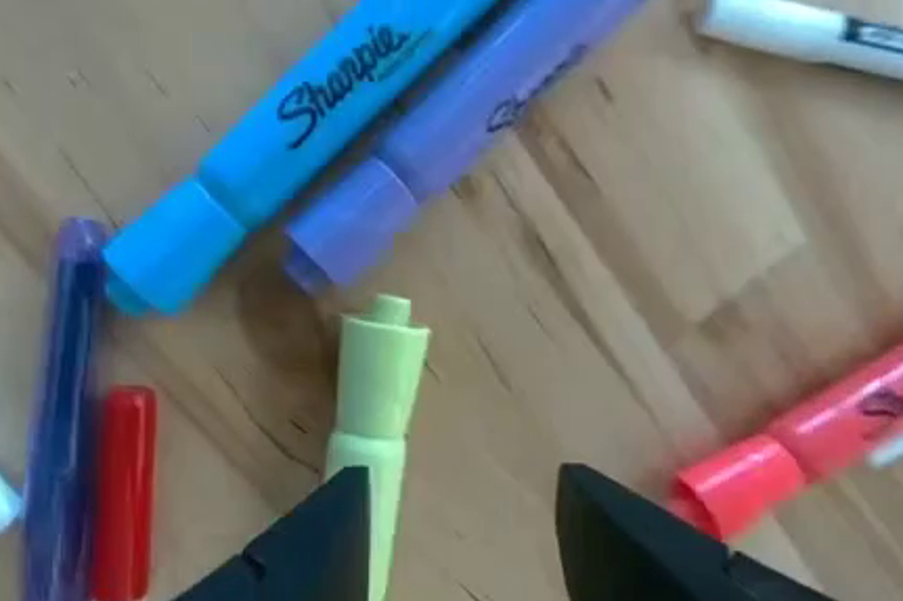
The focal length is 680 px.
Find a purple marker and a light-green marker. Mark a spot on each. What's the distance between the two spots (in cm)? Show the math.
Purple marker: pixel (541, 38), depth ~ 13.0 cm
Light-green marker: pixel (382, 361), depth ~ 13.7 cm
Difference in the image plane ~ 6.9 cm
Depth difference = 13.7 - 13.0 = 0.7 cm
Straight-line distance = sqrt(difference in the image plane**2 + depth difference**2) = sqrt(6.9**2 + 0.7**2) = 6.9 cm
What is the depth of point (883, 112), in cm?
15.7
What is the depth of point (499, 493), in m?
0.162
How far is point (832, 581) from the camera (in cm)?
17.8
